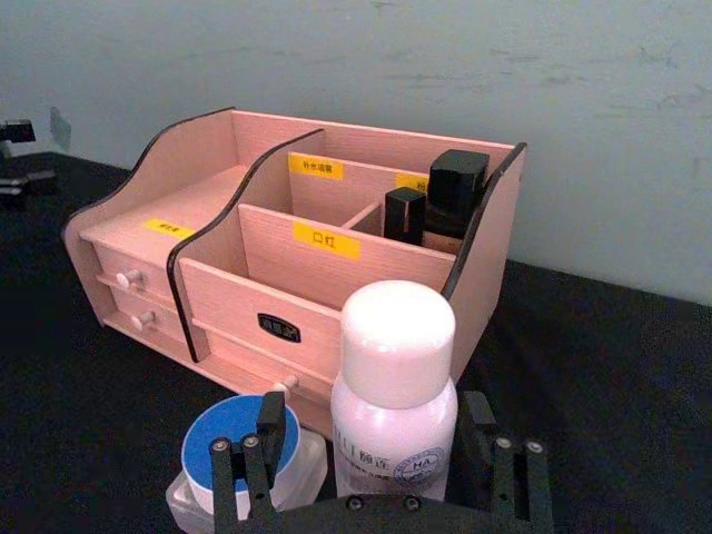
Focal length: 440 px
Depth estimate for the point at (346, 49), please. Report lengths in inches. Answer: 16.9 in
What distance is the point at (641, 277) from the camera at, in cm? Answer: 39.4 cm
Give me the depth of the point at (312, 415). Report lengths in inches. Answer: 10.7 in
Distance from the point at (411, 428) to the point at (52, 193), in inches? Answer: 13.8 in
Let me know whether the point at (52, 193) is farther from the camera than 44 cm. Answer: nope
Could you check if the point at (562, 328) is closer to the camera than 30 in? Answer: yep
